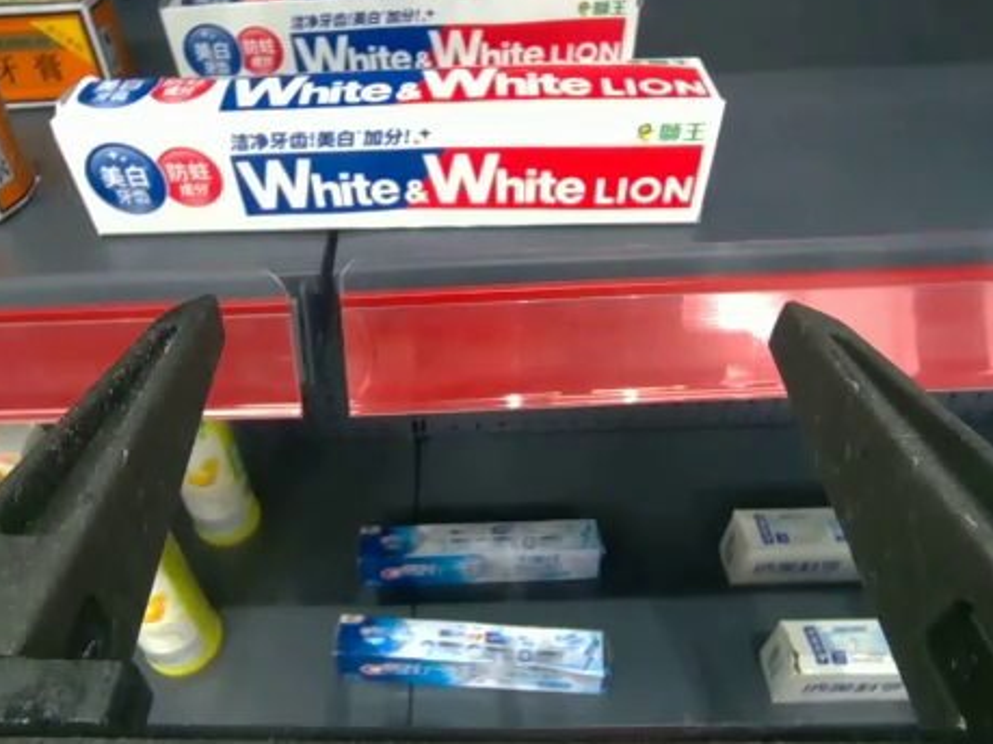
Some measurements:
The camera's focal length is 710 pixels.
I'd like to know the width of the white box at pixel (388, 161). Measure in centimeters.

About 4.9 cm

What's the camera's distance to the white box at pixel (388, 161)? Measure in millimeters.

About 226 mm

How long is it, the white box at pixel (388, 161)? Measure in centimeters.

About 20.8 cm

